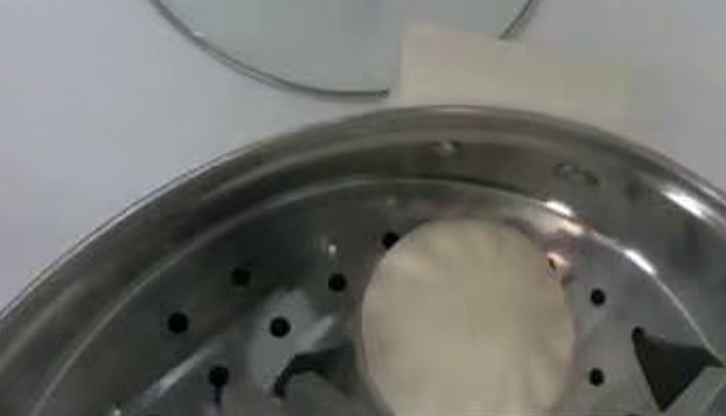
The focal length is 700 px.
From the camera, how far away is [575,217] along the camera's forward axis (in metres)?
0.244

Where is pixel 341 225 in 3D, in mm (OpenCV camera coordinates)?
(-6, 6, 251)

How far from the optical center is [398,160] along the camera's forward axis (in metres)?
0.222

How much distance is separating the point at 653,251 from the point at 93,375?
193mm

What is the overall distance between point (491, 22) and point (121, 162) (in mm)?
231

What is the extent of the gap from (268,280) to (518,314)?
0.088 meters

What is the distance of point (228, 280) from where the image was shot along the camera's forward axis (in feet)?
0.811

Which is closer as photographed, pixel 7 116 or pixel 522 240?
pixel 522 240

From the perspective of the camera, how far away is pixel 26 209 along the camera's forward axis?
1.267 feet

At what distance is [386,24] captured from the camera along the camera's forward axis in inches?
16.61

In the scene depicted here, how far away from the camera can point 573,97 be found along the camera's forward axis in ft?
0.728

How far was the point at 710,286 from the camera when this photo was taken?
0.245 meters

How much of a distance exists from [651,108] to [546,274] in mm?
261

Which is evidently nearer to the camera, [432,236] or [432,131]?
[432,131]

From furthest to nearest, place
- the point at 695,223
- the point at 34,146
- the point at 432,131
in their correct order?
1. the point at 34,146
2. the point at 695,223
3. the point at 432,131

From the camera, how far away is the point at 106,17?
407 mm

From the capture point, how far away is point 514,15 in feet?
1.415

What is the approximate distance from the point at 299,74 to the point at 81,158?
4.91 inches

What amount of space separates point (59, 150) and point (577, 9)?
0.321 meters

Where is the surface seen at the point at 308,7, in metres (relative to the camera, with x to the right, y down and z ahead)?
(-0.031, -0.119, 0.419)

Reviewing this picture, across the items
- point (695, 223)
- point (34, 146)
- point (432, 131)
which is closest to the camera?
point (432, 131)

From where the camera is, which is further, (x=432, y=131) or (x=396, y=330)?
(x=396, y=330)

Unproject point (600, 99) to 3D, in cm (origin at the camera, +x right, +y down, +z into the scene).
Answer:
(8.0, -3.6, 22.4)
